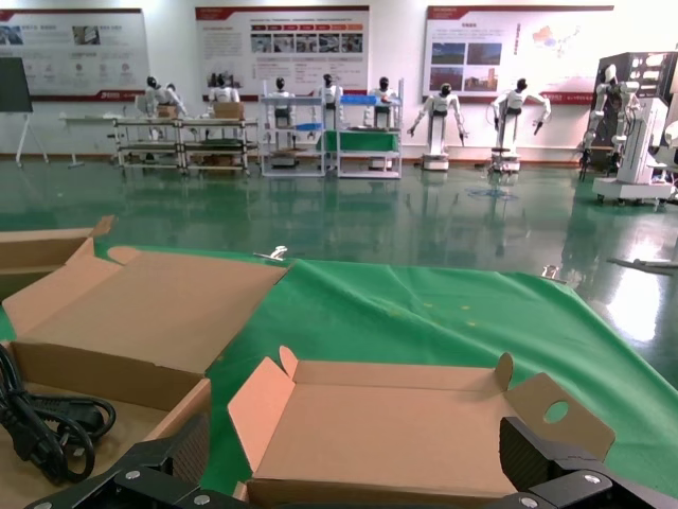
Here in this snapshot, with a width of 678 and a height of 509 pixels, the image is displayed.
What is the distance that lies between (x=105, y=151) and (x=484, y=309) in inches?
261.04

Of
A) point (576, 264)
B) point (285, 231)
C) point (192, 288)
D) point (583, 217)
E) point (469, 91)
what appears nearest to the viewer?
point (192, 288)

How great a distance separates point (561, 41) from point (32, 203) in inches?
236.91

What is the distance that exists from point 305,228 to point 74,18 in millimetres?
4962

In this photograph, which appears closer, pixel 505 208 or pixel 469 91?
pixel 505 208

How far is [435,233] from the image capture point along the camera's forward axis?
10.563 feet

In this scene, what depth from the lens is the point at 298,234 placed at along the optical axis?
314.5 centimetres

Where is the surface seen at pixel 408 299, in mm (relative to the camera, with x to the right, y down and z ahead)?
(111, 72, 687)

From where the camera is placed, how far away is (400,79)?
5307 millimetres

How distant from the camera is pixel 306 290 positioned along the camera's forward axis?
716 millimetres

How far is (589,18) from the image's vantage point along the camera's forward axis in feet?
15.800

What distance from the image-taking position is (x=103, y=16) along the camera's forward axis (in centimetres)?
549.9

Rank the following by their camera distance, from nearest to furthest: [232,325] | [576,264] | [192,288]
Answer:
[232,325] < [192,288] < [576,264]

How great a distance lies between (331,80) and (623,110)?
3.279 metres

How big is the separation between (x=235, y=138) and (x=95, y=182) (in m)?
1.762

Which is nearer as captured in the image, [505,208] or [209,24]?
[505,208]

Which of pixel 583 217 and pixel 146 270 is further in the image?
pixel 583 217

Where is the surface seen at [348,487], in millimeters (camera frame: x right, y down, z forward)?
(5, 163, 290)

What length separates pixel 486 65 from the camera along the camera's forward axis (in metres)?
5.151

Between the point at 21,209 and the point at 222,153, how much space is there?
2.396 m

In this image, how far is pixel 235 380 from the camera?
0.479 meters

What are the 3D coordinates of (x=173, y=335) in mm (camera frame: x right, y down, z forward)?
(-186, 88, 458)

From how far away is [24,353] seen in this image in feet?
1.460
